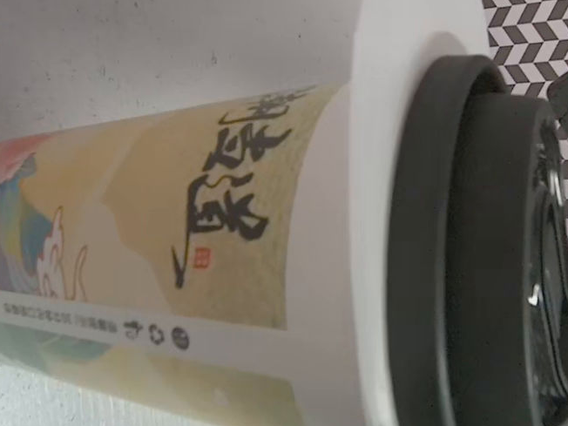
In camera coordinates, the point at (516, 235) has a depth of 9.4 cm.
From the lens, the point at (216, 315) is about 10.6 cm away.
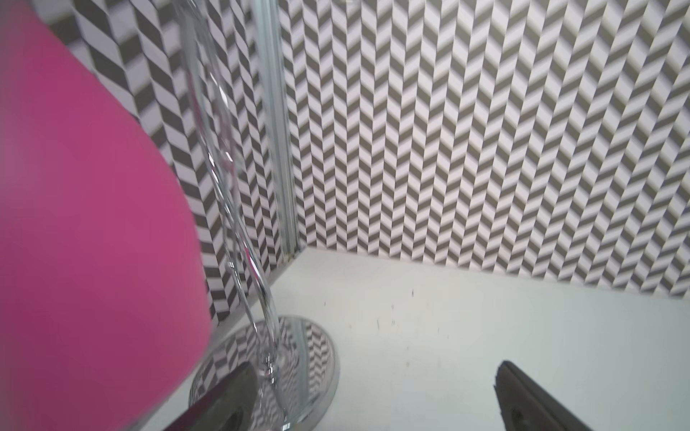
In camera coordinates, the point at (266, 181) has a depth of 45.5 cm.
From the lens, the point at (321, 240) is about 55.9 cm away.
